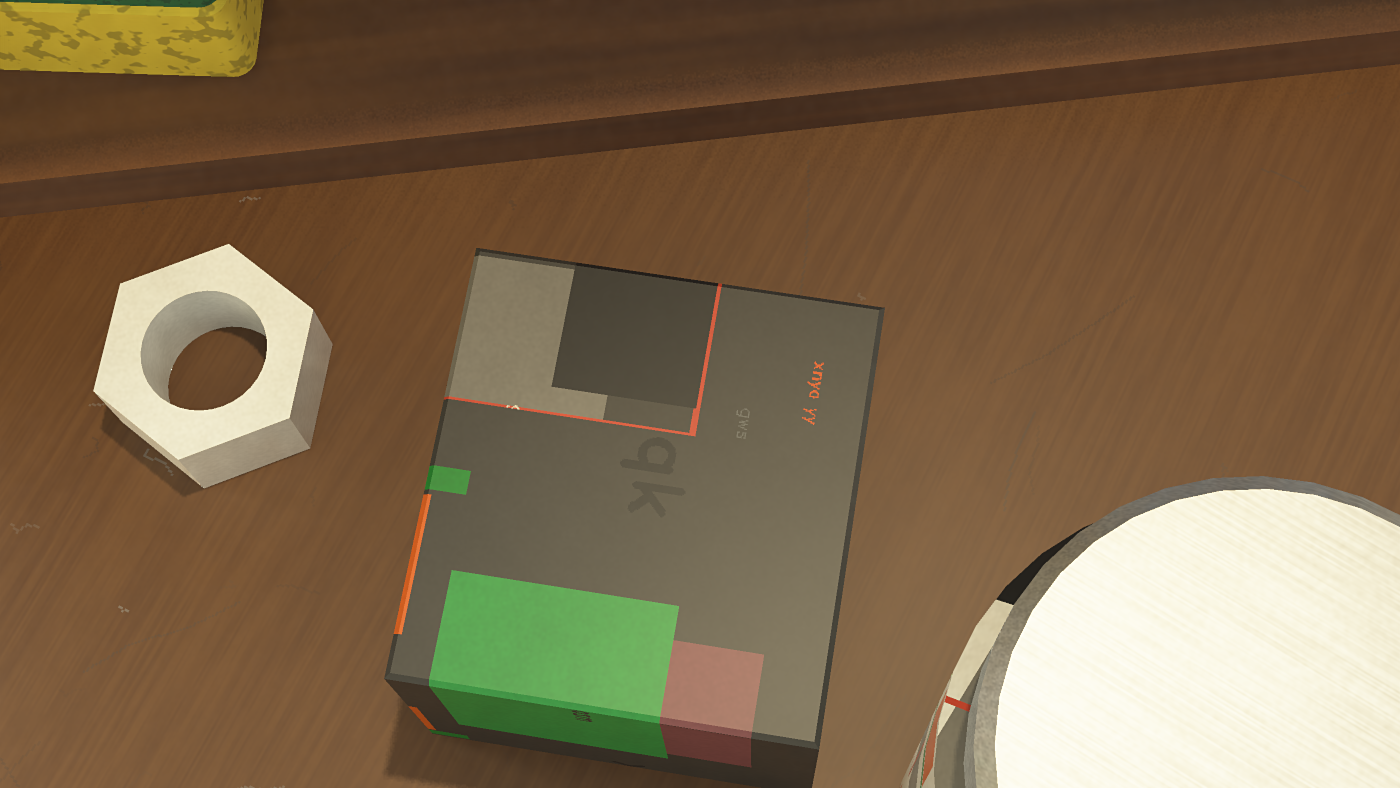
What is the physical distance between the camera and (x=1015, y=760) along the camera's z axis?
0.724 feet

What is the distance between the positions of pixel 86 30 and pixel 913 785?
181 mm

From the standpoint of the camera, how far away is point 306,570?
0.349m

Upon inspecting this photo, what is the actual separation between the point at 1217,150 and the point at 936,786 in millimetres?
167

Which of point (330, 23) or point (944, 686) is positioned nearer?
point (944, 686)

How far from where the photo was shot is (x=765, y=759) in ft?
1.005

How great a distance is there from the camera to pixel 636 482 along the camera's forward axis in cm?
30.1

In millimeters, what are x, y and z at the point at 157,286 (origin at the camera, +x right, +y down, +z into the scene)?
(-88, -17, 346)

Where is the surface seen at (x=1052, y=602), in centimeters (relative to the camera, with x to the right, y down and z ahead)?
(3.7, 2.2, 22.6)

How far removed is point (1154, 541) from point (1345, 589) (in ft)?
0.067

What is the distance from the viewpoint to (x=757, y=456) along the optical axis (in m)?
0.302

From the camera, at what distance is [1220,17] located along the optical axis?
361 mm

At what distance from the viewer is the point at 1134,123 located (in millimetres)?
370

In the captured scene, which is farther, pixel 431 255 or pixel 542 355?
pixel 431 255

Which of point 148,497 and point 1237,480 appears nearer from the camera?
point 1237,480

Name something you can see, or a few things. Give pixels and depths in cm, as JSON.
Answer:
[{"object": "box", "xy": [638, 520], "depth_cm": 30.0}]

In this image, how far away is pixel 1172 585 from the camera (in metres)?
0.226
